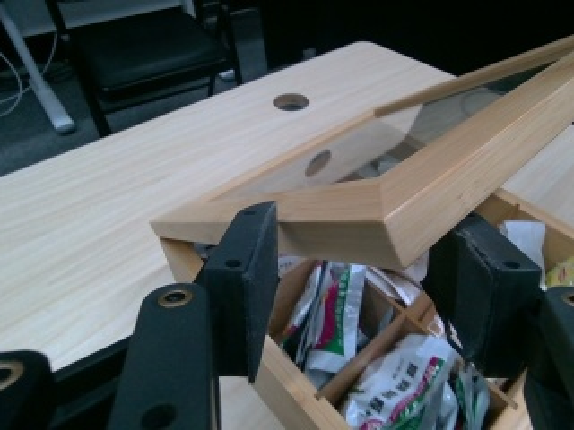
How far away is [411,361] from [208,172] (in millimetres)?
307

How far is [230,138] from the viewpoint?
0.485m

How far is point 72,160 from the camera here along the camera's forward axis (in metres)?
0.461

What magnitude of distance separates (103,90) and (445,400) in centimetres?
111.8

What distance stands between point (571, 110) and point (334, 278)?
0.528 feet

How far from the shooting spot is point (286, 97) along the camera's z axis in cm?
55.7

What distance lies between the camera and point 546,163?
0.427 meters

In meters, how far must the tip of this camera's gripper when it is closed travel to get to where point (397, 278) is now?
0.152

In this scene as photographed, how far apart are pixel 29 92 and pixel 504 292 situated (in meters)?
2.218

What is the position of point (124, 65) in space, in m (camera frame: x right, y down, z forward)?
(-0.440, -0.409, 1.103)

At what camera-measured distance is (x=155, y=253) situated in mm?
359

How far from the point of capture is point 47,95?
5.541 ft

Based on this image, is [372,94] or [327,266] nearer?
[327,266]

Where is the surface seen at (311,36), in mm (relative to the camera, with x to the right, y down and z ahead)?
(105, -760, 1651)

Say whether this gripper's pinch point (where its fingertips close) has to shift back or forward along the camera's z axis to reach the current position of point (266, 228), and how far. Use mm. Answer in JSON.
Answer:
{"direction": "back", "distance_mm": 21}

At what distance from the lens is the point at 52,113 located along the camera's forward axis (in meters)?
1.619

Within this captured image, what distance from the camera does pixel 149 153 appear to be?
1.530 feet

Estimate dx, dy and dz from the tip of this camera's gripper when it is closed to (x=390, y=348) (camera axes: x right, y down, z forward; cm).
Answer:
(4.0, 7.1, 11.1)

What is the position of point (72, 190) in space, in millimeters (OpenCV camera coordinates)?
(-221, -25, 424)

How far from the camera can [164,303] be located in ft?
0.229

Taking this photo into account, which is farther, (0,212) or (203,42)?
(203,42)

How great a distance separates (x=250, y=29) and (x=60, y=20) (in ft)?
4.792

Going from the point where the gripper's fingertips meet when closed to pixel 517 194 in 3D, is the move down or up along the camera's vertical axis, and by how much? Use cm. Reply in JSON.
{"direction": "up", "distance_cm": 3.0}

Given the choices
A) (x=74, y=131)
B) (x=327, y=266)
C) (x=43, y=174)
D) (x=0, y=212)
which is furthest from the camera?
(x=74, y=131)

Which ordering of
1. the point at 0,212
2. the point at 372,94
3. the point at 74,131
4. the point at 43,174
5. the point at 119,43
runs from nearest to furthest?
the point at 0,212
the point at 43,174
the point at 372,94
the point at 119,43
the point at 74,131

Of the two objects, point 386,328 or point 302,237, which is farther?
point 386,328

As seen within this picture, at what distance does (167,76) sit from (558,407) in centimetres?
119.9
